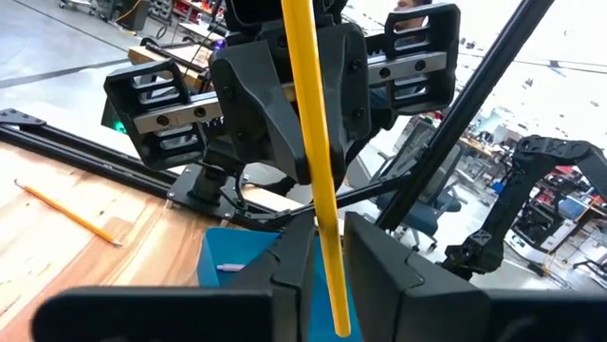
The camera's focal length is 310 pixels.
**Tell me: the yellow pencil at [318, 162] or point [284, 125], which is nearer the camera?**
yellow pencil at [318, 162]

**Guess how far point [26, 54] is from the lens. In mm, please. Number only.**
2643

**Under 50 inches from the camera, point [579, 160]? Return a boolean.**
True

